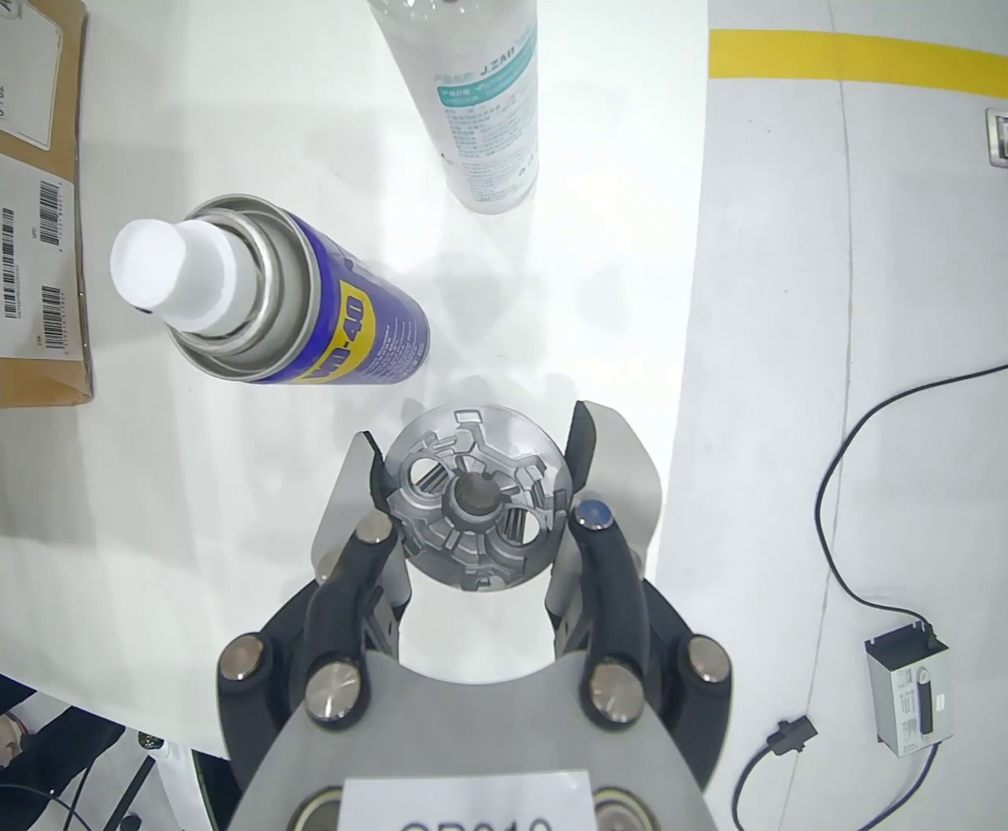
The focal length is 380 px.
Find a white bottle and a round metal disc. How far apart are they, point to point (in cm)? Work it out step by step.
White bottle: at (483, 120), depth ≈ 10.3 cm
Round metal disc: at (476, 508), depth ≈ 10.3 cm
Gap in the image plane ≈ 11.0 cm
Depth gap = 10.3 - 10.3 = 0.0 cm
Distance = sqrt(gap in the image plane^2 + depth gap^2) = sqrt(11.0^2 + 0.0^2) = 11.0 cm
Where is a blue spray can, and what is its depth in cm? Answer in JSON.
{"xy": [316, 315], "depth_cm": 9.1}
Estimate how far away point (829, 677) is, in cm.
70.4
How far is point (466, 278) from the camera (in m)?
0.17
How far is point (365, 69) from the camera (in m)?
0.17
